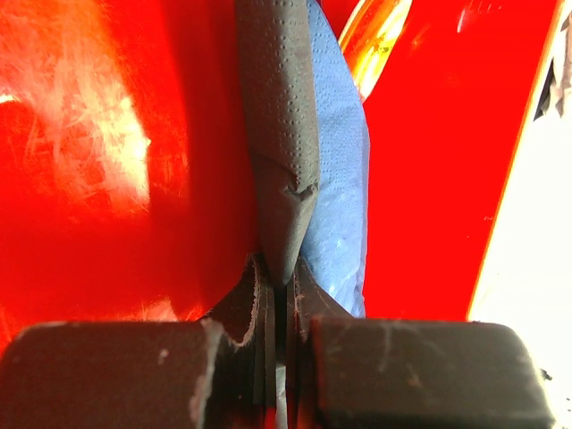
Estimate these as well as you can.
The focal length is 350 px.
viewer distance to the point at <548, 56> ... 5.0 inches
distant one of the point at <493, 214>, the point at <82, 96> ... The point at <493, 214>
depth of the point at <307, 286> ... 4.0 inches
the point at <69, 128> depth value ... 3.5 inches
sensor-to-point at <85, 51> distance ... 3.4 inches
